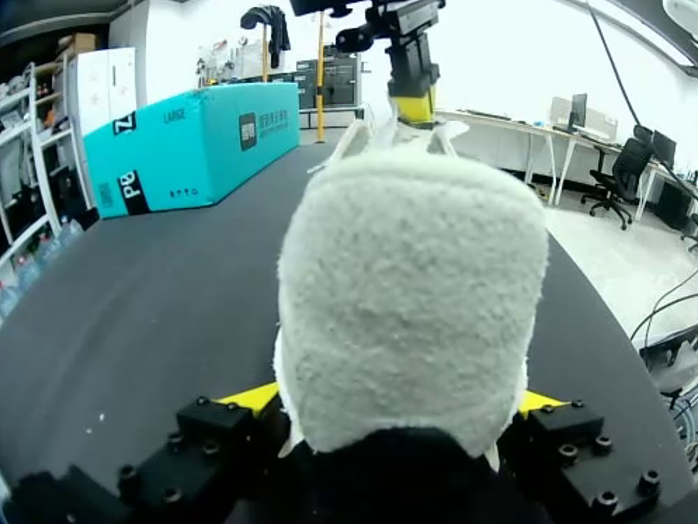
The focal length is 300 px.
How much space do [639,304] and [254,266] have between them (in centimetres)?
203.4

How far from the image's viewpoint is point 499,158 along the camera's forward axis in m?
2.85

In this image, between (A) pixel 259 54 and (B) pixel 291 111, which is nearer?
(B) pixel 291 111

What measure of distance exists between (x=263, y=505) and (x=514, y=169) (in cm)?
357.5

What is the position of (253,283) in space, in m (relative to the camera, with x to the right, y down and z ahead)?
(-0.072, 0.015, 0.214)

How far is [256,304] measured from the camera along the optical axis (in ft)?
0.64

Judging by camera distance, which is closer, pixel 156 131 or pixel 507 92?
pixel 156 131

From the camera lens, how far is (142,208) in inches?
14.65

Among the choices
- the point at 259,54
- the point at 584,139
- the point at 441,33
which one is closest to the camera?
the point at 584,139

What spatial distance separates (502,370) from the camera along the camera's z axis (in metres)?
0.06

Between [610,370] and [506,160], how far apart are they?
3.38 metres

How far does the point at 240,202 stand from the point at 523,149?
3354 mm

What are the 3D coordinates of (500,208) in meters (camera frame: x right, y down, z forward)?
(0.028, -0.010, 0.049)

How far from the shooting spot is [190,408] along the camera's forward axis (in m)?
0.07

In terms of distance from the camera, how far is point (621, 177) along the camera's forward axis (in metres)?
1.77

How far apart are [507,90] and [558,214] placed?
1.41 metres

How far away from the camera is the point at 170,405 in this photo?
125 mm

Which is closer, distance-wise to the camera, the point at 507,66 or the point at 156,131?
the point at 156,131

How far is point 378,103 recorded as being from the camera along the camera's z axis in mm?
2691

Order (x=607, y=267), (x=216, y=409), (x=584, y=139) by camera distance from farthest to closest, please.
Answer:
(x=584, y=139)
(x=607, y=267)
(x=216, y=409)

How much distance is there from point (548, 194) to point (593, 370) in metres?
3.16

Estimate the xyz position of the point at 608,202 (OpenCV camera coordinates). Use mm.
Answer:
(2640, -684, 2138)

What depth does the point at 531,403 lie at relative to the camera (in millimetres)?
75
